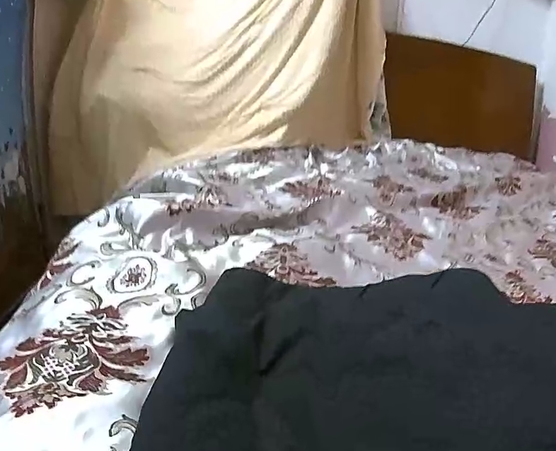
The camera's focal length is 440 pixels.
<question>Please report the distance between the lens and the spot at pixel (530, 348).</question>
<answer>Roughly 10.7 in from the viewpoint.</answer>
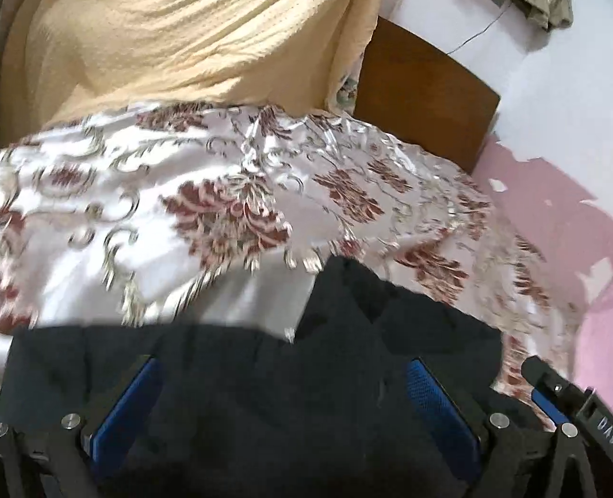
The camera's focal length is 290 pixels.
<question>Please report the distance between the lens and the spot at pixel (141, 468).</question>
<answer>Roughly 3.9 in from the viewpoint.</answer>
